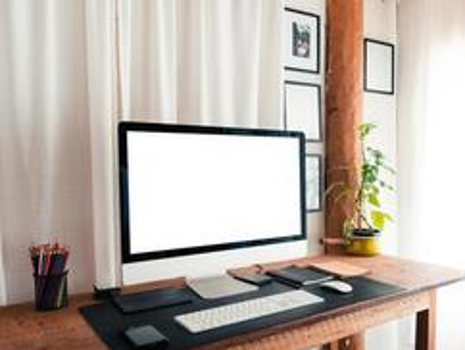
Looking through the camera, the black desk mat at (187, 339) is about 124cm away.
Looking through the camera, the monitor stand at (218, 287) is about 162cm away.
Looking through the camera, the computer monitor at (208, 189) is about 158cm away.
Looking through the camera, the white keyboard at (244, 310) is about 142cm away.
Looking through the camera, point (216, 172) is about 159cm away.
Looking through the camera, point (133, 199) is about 143cm away.
